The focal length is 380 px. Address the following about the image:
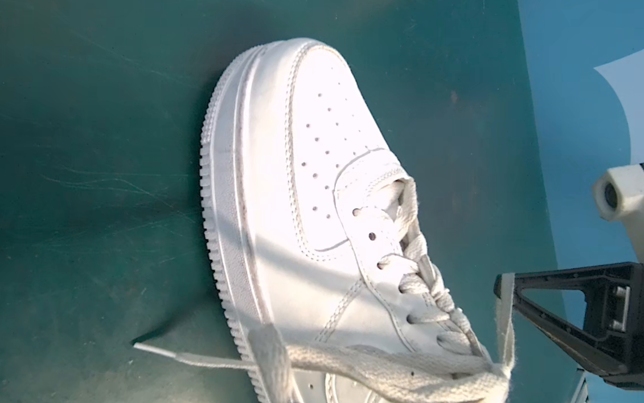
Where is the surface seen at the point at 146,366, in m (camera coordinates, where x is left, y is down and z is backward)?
(0.077, 0.067, -0.159)

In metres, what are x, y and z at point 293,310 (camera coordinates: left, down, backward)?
(0.014, 0.046, -0.170)

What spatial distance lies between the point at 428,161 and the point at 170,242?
0.844 feet

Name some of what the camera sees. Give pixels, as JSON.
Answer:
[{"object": "laces", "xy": [381, 363]}]

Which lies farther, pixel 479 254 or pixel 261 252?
pixel 479 254

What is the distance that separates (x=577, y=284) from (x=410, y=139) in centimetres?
15.4

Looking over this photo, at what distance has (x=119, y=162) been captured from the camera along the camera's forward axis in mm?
156

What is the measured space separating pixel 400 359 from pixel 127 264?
0.397 ft

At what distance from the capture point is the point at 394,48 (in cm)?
33.5

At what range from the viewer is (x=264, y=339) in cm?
17.0

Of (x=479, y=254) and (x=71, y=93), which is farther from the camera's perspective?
(x=479, y=254)

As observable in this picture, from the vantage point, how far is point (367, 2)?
1.017 feet

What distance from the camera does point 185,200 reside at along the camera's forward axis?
17.8 centimetres

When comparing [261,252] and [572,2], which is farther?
[572,2]

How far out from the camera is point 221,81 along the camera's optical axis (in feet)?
0.601

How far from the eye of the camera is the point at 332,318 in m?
0.170

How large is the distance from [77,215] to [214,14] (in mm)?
120

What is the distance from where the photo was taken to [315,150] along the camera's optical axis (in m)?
0.174
